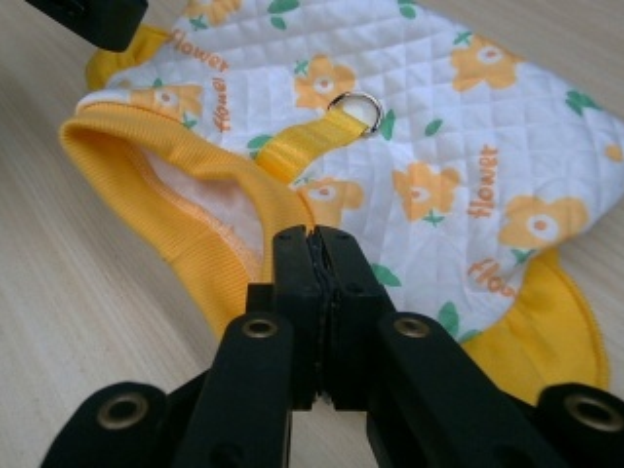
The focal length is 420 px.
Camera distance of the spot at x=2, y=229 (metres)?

0.186 metres, roughly.

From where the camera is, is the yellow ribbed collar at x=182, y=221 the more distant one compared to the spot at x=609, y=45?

No.

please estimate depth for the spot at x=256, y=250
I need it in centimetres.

14.7 centimetres, roughly.

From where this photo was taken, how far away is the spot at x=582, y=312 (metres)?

Around 0.155 metres.

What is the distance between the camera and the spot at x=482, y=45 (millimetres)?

It's 175 millimetres away.

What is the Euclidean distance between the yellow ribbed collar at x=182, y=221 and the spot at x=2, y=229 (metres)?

About 0.102 metres apart.

